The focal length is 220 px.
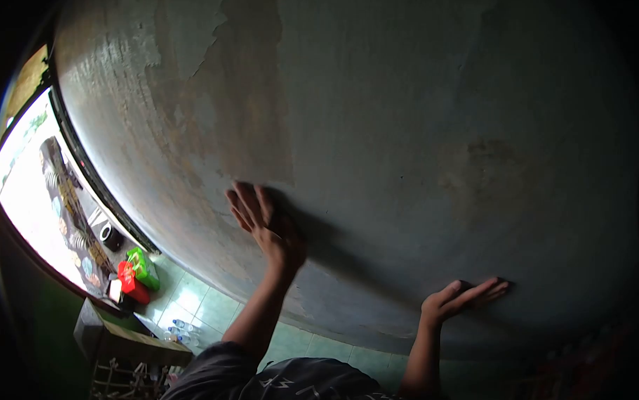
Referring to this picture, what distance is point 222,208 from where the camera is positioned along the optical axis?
15.11 inches

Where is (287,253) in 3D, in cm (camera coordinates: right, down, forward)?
(-5.0, 8.3, 32.8)

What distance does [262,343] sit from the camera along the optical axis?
34.9 cm

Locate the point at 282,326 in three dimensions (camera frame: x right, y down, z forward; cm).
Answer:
(-26.1, 86.1, 128.2)

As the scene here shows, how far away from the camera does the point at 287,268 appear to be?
0.342 m

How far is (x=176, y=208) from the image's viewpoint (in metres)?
0.502

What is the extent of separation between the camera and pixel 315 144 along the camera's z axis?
0.206 meters

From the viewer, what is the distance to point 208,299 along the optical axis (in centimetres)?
138.3

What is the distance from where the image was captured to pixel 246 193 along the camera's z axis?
0.296 m

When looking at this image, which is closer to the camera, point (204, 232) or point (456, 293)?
point (456, 293)

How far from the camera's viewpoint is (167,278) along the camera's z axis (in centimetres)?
136.4

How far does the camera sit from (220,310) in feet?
4.458

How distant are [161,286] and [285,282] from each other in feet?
5.558

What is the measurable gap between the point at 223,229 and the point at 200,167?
197 mm

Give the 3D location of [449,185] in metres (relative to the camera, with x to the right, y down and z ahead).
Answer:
(0.127, -0.015, 0.185)

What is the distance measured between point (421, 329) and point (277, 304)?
0.290 meters

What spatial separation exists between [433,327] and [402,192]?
31.0cm

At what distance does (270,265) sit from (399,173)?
26.0cm

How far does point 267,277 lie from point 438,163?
31.5 cm
